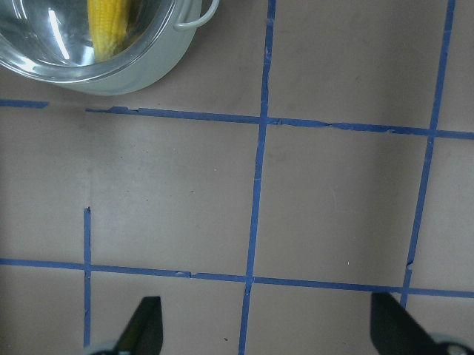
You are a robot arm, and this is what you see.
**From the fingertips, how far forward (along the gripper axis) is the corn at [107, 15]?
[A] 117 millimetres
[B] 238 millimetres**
B

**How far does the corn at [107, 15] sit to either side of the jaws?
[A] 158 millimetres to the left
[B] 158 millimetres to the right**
A

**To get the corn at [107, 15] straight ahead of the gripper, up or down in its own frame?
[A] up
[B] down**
A

